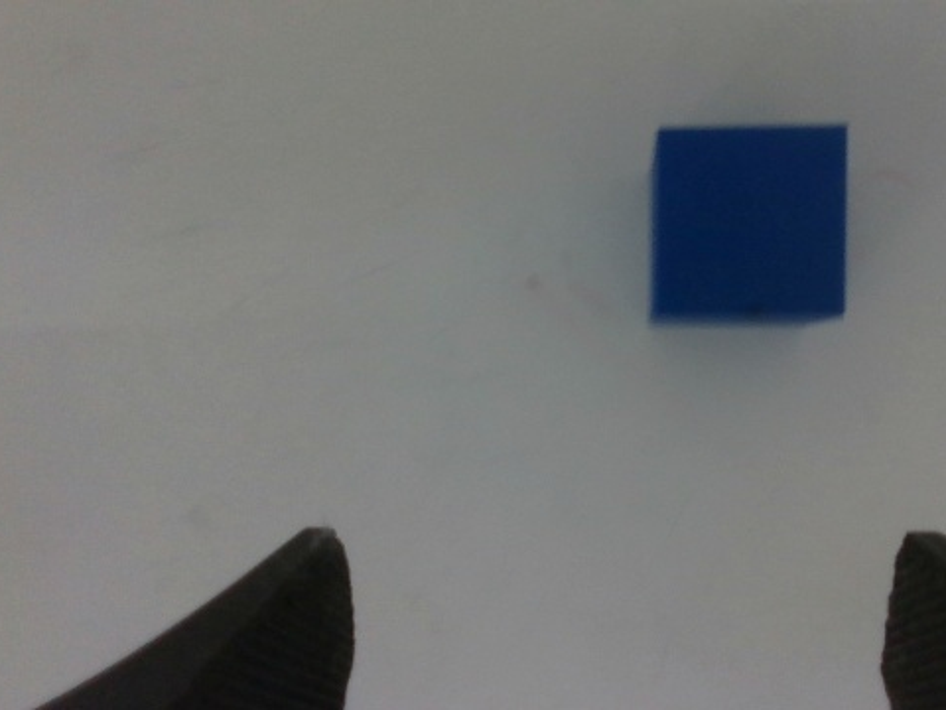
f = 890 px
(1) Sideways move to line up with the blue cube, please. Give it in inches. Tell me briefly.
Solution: Looks like 1.6 inches right.
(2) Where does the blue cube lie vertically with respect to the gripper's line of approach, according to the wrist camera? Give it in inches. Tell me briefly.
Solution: Target offset 1.0 inches up.
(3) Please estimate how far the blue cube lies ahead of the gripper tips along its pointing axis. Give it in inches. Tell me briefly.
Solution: Something like 5.5 inches.
